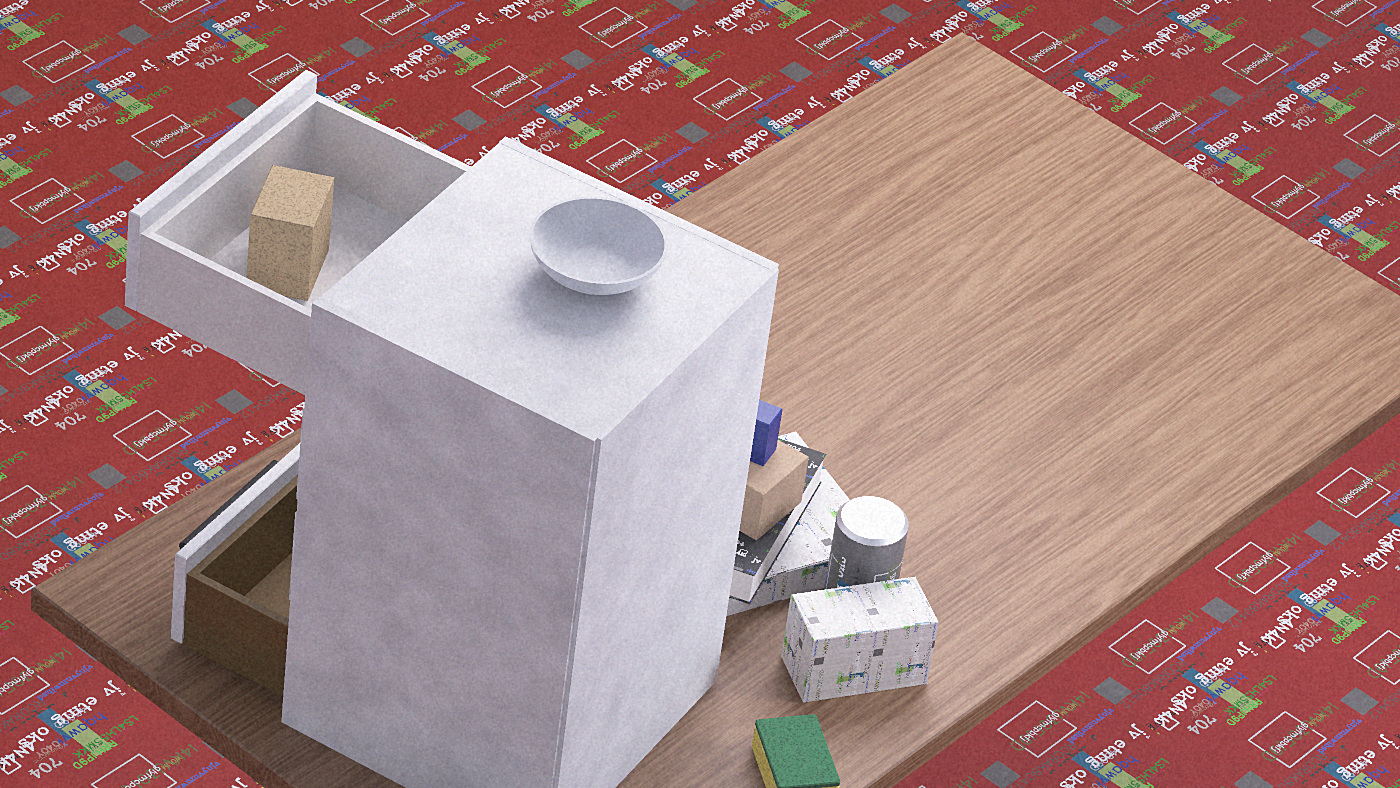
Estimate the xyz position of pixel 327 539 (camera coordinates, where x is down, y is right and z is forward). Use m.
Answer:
(0.123, -0.316, 4.145)

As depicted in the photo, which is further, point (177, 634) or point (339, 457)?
point (177, 634)

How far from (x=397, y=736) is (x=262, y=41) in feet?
8.151

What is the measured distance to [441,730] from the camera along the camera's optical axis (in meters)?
4.196

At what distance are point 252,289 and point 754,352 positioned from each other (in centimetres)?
42.8

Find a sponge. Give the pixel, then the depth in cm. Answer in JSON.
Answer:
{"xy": [793, 753], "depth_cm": 429.9}

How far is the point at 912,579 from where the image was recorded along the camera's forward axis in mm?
4424

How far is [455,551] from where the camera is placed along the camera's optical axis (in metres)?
4.066

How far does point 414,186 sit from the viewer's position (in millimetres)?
4253

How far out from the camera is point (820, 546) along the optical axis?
14.791ft

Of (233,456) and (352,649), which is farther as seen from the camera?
(233,456)

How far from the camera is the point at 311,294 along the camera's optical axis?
13.744ft

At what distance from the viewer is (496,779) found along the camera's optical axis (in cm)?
419.1

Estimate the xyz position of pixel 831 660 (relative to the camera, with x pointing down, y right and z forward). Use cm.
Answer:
(23.9, 11.8, 437.3)

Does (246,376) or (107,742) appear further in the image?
(246,376)

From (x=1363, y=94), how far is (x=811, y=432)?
226.4 cm

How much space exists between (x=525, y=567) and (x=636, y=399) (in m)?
0.184

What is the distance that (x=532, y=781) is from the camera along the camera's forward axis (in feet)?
13.671
